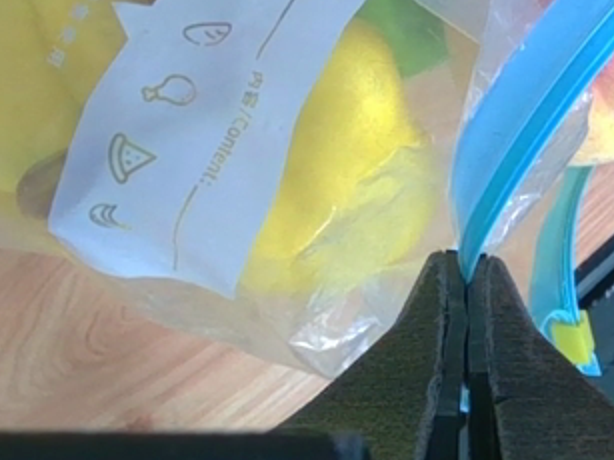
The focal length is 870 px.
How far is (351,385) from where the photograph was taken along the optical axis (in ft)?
0.297

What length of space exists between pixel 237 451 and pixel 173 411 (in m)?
0.359

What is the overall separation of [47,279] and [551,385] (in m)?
0.267

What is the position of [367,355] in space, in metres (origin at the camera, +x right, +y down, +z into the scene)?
(0.007, 0.014, 0.099)

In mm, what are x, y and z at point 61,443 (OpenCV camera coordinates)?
(-9, 8, 36)

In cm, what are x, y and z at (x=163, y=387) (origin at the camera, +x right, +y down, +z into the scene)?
(-5.6, 6.4, 37.6)

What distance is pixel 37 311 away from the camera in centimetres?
33.2

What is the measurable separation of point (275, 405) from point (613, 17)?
32.4 centimetres

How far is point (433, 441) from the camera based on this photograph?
76 millimetres

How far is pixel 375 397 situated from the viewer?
0.286ft

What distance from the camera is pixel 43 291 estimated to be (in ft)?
1.082

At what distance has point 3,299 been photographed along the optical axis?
32.3cm

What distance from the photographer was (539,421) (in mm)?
78

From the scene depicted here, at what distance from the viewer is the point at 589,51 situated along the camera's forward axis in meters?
0.118

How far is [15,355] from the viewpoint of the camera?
334 millimetres
